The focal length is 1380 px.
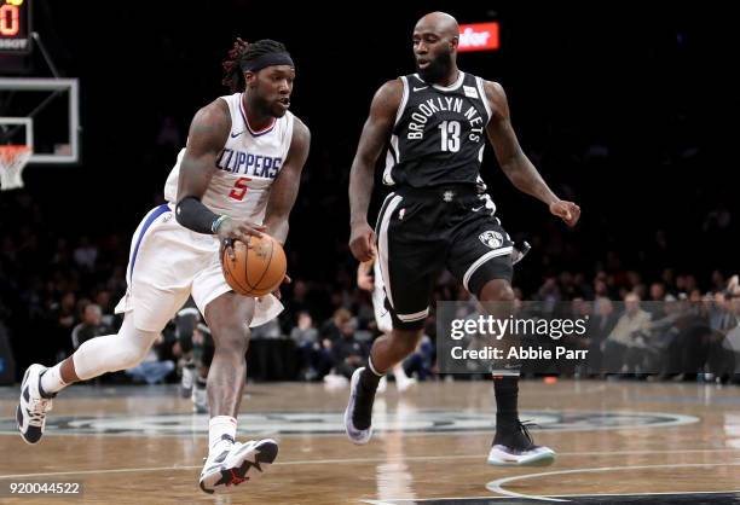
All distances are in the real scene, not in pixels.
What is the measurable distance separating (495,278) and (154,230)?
5.59 ft

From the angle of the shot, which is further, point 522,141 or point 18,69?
point 522,141

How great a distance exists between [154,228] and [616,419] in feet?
18.1

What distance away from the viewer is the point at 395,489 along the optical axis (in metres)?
6.37

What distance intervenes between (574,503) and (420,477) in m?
1.24

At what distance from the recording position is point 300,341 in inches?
781

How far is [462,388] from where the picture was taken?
16859mm

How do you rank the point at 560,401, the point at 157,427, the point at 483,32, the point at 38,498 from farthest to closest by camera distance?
the point at 483,32
the point at 560,401
the point at 157,427
the point at 38,498

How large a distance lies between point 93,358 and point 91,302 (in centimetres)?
1213

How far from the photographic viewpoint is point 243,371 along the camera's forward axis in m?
6.34

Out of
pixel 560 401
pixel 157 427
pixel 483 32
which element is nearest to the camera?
pixel 157 427

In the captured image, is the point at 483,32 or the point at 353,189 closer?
the point at 353,189

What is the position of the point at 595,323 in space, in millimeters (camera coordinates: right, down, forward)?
(2881, 904, 17656)

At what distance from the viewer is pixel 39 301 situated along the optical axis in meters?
19.8

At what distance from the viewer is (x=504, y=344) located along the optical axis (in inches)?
274

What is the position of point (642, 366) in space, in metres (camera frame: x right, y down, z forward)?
(3.52, 1.48, 17.86)

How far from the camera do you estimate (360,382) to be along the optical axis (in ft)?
25.4

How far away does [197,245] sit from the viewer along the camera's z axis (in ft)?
22.1

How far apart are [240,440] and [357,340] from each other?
10.2m

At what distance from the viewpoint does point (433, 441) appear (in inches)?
357

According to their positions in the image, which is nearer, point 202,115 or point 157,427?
point 202,115

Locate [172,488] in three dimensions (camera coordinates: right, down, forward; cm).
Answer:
(-93, 111, 648)

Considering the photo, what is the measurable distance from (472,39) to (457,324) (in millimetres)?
4931
